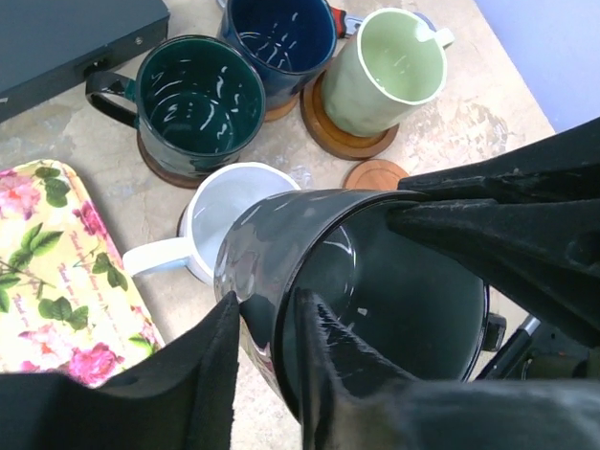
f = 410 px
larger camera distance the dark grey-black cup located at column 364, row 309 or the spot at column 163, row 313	The spot at column 163, row 313.
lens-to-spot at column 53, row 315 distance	30.6 centimetres.
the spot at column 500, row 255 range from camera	12.2 centimetres.
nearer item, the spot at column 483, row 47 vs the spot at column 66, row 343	The spot at column 66, row 343.
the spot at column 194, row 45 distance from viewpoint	29.0 centimetres.
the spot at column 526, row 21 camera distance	52.6 centimetres.
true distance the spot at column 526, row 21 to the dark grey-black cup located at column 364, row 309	51.8 centimetres.
